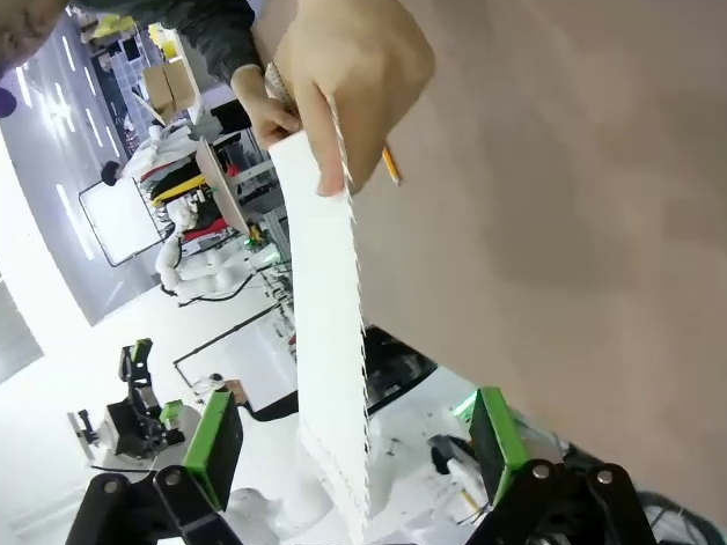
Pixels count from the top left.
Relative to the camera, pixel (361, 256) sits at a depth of 68.4 cm.
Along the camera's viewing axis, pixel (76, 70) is 462.7 cm out.
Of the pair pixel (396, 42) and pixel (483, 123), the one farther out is pixel (483, 123).
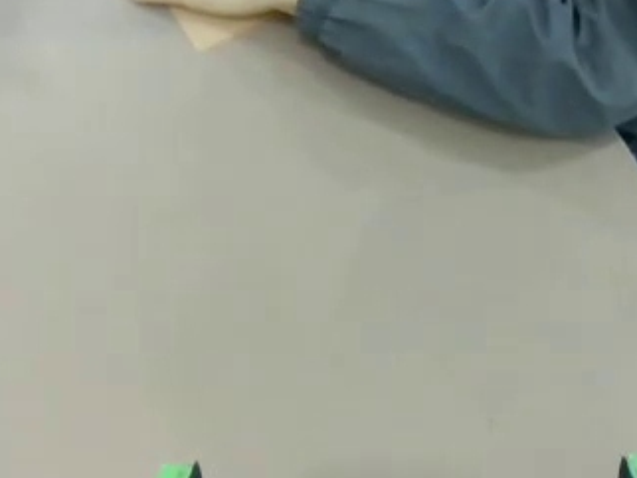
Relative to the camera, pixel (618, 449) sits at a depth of 43.7 cm.
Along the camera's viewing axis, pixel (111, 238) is 50.2 cm out.
